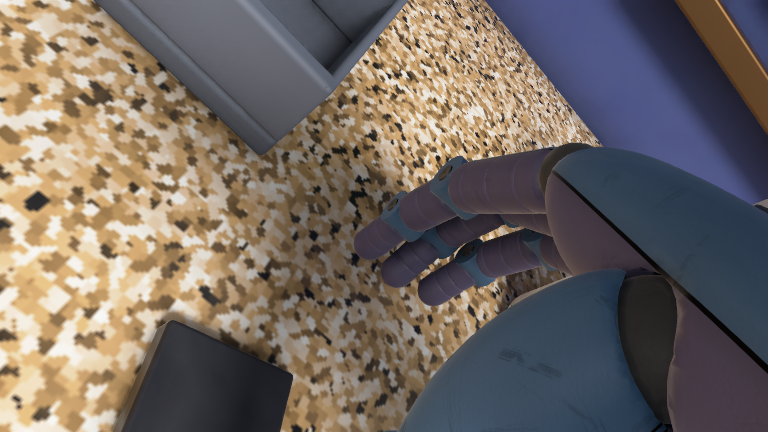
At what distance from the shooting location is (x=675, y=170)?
0.105 m

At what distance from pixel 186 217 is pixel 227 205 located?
0.020 meters

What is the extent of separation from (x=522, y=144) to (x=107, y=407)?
1.168 feet

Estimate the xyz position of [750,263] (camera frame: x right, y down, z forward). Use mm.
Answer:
(49, 6, 74)

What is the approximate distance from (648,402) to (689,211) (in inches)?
1.21

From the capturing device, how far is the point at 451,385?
93 millimetres

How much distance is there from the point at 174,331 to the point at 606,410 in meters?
0.141

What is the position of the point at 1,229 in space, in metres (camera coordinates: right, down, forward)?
(-0.116, 0.004, 0.169)

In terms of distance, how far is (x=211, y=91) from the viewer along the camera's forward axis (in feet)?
0.768

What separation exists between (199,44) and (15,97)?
67mm

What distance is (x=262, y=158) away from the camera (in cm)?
25.2

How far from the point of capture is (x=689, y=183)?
0.320 feet

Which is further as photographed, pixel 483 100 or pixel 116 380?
pixel 483 100

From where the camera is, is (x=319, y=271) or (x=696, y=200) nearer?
(x=696, y=200)

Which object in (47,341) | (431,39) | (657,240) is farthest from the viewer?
(431,39)

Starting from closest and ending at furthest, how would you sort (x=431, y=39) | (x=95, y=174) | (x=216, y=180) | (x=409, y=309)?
(x=95, y=174) → (x=216, y=180) → (x=409, y=309) → (x=431, y=39)

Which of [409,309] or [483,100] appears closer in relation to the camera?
[409,309]

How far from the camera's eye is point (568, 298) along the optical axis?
0.086 m

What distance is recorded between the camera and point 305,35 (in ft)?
0.945

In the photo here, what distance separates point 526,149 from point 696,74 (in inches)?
7.72

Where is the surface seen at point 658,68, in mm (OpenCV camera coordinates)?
(253, -136, 514)

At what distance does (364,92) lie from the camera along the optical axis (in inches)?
12.89

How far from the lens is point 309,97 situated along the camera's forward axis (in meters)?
0.220
